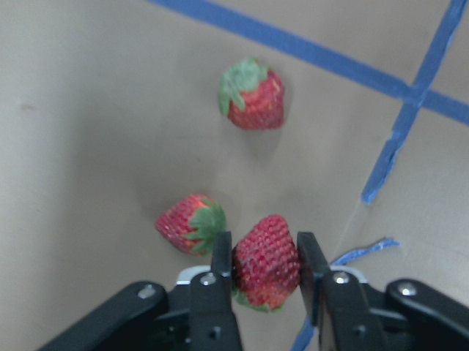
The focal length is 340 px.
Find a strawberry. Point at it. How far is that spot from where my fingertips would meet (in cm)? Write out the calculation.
Where the fingertips would meet: pixel (265, 257), depth ≈ 15.9 cm
Strawberry: pixel (251, 89), depth ≈ 19.7 cm
Forward = object depth - fingertip depth = 19.7 - 15.9 = 3.8 cm
Right of the fingertips ≈ -0.5 cm
Down from the fingertips ≈ -8.7 cm
Straight-line distance = sqrt(forward^2 + right^2 + down^2) = sqrt(3.8^2 + (-0.5)^2 + (-8.7)^2) = 9.5 cm
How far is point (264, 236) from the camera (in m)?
0.14
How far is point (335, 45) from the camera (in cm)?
20.3
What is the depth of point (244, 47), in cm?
20.2
